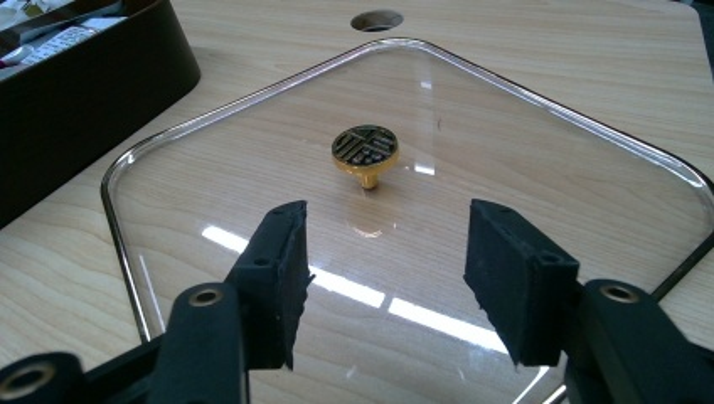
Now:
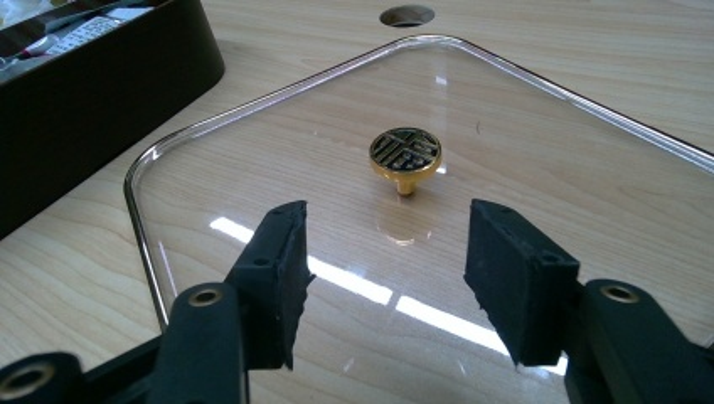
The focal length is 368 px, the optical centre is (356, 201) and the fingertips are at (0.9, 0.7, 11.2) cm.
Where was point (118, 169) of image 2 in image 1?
[95, 173]
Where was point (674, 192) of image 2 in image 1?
[614, 179]
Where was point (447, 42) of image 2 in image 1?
[412, 45]
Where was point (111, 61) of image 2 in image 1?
[86, 69]
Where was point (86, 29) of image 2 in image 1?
[61, 39]
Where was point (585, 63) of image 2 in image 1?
[540, 62]
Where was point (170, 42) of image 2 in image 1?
[145, 50]
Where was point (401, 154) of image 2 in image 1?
[360, 150]
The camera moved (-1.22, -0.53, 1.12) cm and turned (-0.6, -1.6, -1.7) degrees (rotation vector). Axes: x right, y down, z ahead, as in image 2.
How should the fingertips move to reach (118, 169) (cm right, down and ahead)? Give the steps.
Same point in image 1: (95, 173)
Lens distortion: small
Without the rotation = (95, 173) rotated by (0.6, 1.6, 1.7) degrees = (111, 162)
Parallax in x = 111 - 118 = -7 px, too small to triangulate
Depth ≈ 22.7 cm
Right of the camera = (x - centre x) · depth / focal length = (118 - 356) · 22.7 / 368 = -14.7 cm
Down from the camera = (y - centre y) · depth / focal length = (169 - 201) · 22.7 / 368 = -2.0 cm
From the fingertips = (right, down, depth) - fingertips = (-14.7, -2.0, 22.7) - (0.9, 0.7, 11.2) = (-15.6, -2.7, 11.5) cm
Would the fingertips close on that exact spot? no
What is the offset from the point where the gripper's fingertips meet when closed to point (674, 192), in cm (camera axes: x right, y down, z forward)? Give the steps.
Same point in image 1: (614, 179)
Lens distortion: small
Without the rotation = (614, 179) rotated by (0.6, 1.6, 1.7) degrees = (630, 183)
Parallax in x = 630 - 674 = -44 px
Pixels from centre = 630 - 356 = 274 px
Depth = (focal length · move right - pixels from centre · move ahead) / parallax = (368 · (-1.22) - 274 · 1.12) / (-44) = (-448.96 - 306.88) / (-44) = -755.84 / (-44) = 17.2 cm
Right of the camera ≈ 15.1 cm
Down from the camera ≈ -0.4 cm
From the fingertips = (right, down, depth) - fingertips = (15.1, -0.4, 17.2) - (0.9, 0.7, 11.2) = (14.2, -1.1, 6.0) cm
Would the fingertips close on that exact spot? no
